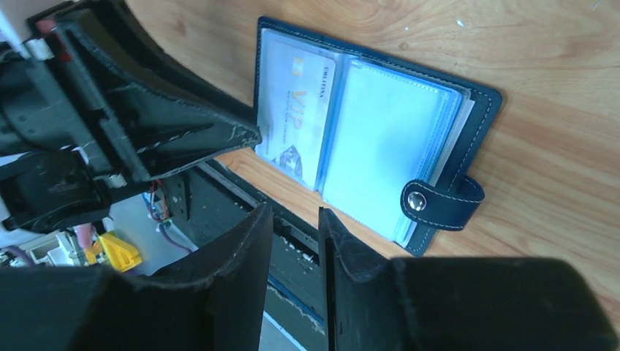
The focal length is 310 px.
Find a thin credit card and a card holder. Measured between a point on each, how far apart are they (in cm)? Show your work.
Thin credit card: at (295, 78), depth ≈ 19.7 cm
Card holder: at (375, 122), depth ≈ 17.2 cm
Difference across the image ≈ 5.5 cm
Depth difference = 19.7 − 17.2 = 2.5 cm
Total distance = √(difference across the image² + depth difference²) = √(5.5² + 2.5²) = 6.0 cm
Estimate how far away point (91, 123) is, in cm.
17.9
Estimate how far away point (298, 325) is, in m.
0.311
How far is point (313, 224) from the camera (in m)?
0.251
